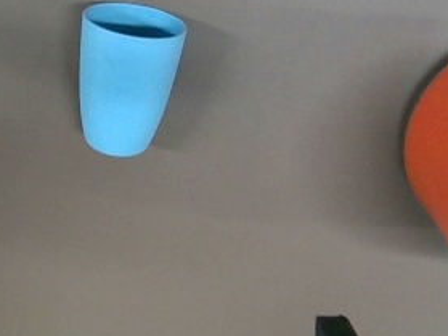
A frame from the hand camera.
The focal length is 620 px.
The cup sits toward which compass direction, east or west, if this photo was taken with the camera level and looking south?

east

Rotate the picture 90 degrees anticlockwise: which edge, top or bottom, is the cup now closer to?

bottom

